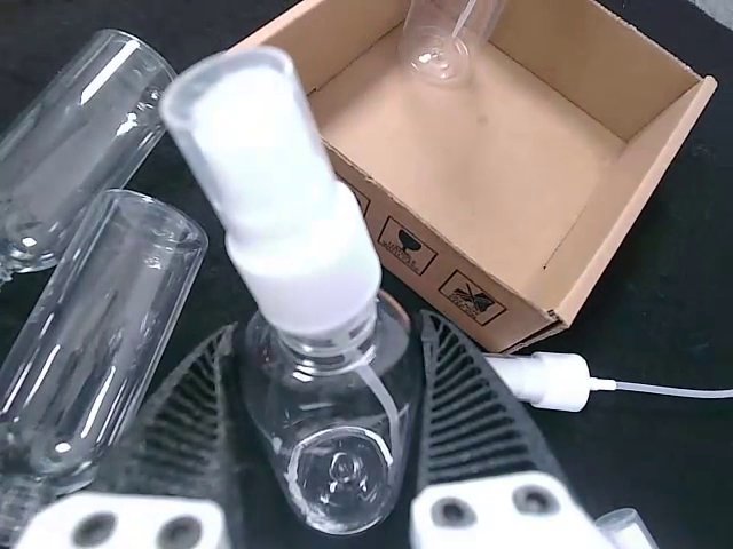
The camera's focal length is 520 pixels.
The point at column 439, row 478 further away than the point at column 695, row 117?
No.
Distance, the point at column 331, row 18 to the point at column 26, row 84 in millimetres? Reply in plain English.
The estimated distance from the point at column 26, row 84 to the point at column 331, row 18 is 142 mm.
Between the point at column 17, row 208 and the point at column 690, row 227, how far is it in millimetres? Reply in plain English.
The point at column 690, row 227 and the point at column 17, row 208 are 299 mm apart.
Tell me the distance from the viewpoint to the point at column 690, row 227. Measure in millimetres. Reply in plain English.
The z-distance from the camera to the point at column 690, row 227 is 265 mm.
Depth of the point at column 331, row 18 from the viewer in millimetres? Reply in plain English.
Measured from the camera, the point at column 331, row 18 is 224 mm away.
